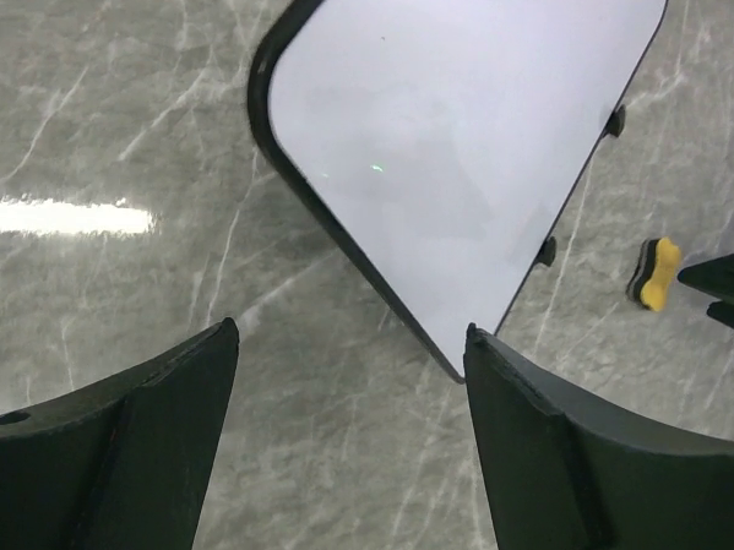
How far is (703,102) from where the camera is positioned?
53.7 cm

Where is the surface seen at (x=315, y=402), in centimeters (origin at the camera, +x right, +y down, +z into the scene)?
(-3.8, 9.4, 35.5)

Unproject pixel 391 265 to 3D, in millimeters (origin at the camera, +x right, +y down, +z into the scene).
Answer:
(12, -5, 227)

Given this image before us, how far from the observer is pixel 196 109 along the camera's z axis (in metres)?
0.318

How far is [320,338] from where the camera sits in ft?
1.167

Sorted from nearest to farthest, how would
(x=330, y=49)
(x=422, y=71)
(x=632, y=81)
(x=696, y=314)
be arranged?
(x=330, y=49) < (x=422, y=71) < (x=632, y=81) < (x=696, y=314)

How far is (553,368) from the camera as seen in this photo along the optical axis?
0.449m

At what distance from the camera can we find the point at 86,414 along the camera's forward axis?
77 millimetres

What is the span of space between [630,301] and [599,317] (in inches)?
1.85

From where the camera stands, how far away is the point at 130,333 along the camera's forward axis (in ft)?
0.997

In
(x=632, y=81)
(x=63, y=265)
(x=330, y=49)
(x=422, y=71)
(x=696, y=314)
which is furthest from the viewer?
(x=696, y=314)

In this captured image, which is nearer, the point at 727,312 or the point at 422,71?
the point at 422,71

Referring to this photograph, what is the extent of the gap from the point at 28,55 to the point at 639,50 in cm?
48.6

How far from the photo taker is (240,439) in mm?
333

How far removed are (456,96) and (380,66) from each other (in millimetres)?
62

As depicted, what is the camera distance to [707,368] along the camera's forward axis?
1.793 feet

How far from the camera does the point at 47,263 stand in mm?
285

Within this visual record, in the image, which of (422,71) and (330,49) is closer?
(330,49)

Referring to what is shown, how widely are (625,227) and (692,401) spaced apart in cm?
22.6

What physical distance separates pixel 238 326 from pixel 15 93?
0.190 metres

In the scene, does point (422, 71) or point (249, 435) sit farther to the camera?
point (249, 435)

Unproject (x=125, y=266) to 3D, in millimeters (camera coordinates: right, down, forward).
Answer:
(-153, -5, 302)

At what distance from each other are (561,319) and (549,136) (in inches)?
7.44
